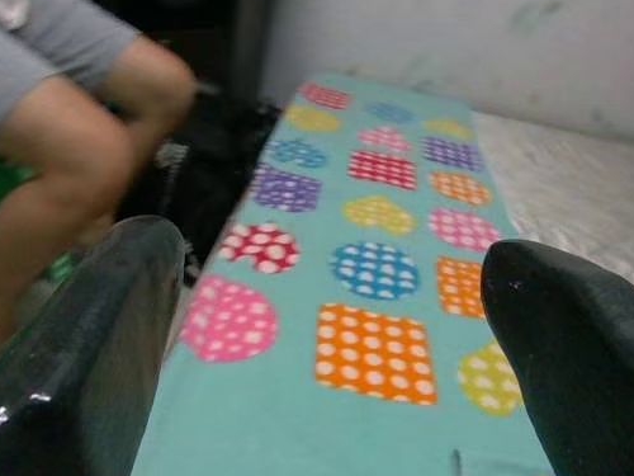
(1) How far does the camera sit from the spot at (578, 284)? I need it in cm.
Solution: Around 7.6 cm.
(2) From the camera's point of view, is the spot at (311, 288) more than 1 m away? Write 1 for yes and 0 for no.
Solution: 0
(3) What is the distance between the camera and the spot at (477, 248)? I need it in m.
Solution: Around 0.834 m.
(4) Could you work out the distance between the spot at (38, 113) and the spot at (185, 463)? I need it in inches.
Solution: Around 18.6 in.
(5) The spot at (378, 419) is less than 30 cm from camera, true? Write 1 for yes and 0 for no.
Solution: 0
